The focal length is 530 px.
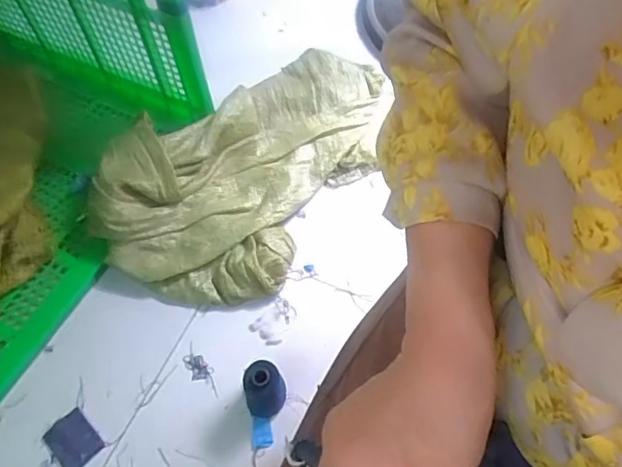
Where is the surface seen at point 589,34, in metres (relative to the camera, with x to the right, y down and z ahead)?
(0.094, -0.067, 0.172)

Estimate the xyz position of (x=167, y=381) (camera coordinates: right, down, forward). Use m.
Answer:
(-0.223, 0.230, 0.832)

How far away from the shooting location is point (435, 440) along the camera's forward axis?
9.45 inches

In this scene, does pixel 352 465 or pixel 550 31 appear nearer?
pixel 550 31

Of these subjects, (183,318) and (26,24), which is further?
(26,24)

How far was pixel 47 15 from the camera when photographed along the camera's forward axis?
101.2cm

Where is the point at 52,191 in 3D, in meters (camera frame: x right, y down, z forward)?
(-0.473, -0.078, 0.996)

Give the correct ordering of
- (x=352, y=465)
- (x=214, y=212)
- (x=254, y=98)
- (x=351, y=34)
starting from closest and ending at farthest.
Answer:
1. (x=352, y=465)
2. (x=214, y=212)
3. (x=254, y=98)
4. (x=351, y=34)

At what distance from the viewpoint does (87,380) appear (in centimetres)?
83.3

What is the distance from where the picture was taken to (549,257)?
8.55 inches

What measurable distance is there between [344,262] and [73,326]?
1.500 ft

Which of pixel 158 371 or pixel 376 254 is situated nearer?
pixel 158 371

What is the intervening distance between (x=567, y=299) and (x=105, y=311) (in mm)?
813

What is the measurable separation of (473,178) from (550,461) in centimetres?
16.3

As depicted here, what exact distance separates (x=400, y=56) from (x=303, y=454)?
247 millimetres

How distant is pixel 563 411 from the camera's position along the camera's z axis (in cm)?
28.0

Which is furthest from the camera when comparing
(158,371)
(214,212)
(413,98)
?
(214,212)

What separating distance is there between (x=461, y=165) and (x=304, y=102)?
82.0 cm

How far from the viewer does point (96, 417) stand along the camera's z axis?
2.645 feet

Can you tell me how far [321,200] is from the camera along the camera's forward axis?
38.90 inches

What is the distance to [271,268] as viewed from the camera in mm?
884

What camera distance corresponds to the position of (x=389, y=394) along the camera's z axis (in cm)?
25.8

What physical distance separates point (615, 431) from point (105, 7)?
0.960 meters
